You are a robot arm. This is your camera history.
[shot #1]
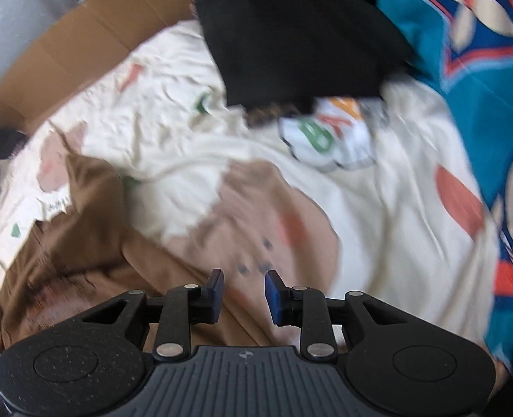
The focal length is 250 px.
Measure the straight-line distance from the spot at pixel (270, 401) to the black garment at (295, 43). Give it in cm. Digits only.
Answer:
35.6
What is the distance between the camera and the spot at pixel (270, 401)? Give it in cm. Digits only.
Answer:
4.0
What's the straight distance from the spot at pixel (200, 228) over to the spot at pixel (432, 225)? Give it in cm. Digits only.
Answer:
27.6
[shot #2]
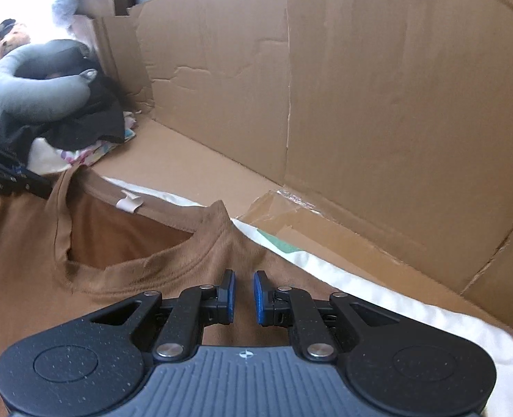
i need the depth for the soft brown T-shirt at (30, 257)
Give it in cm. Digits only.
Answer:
18.5
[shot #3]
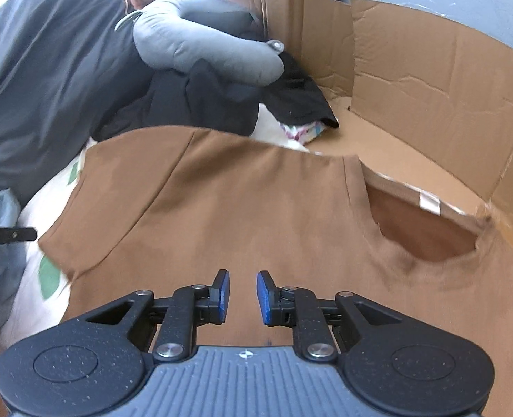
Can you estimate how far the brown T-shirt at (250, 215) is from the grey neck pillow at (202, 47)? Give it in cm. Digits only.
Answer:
25.3
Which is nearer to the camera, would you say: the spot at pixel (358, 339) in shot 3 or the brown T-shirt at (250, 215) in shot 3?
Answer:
spot at pixel (358, 339) in shot 3
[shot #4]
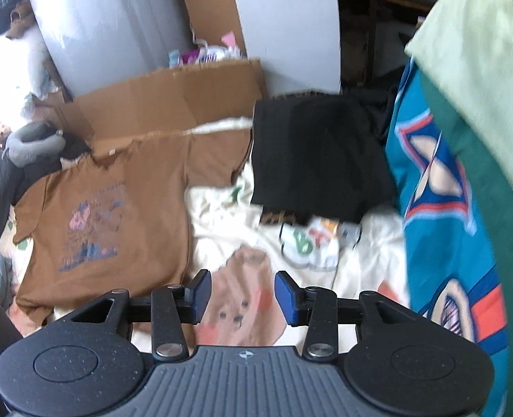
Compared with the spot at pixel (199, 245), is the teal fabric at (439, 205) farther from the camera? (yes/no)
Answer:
no
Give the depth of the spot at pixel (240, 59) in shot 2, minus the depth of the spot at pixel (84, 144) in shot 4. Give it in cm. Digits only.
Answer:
-65.9
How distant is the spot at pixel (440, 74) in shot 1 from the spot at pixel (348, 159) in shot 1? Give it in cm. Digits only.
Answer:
18.4
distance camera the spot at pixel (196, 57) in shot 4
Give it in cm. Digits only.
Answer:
68.4
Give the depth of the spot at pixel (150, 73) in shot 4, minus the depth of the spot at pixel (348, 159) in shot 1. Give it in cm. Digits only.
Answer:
39.5
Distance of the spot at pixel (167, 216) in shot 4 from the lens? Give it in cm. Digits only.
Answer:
55.9
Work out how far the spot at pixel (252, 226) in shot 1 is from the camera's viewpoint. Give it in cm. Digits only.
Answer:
29.0
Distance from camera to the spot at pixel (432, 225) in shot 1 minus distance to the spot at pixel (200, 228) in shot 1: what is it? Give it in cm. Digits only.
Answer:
-6.4
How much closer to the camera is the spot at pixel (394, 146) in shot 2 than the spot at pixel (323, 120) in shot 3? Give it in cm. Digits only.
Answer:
24.0
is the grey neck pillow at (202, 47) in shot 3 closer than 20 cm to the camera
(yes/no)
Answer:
no
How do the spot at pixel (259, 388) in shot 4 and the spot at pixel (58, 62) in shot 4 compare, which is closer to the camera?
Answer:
spot at pixel (259, 388) in shot 4
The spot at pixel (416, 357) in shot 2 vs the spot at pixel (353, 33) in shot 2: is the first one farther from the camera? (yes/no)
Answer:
no
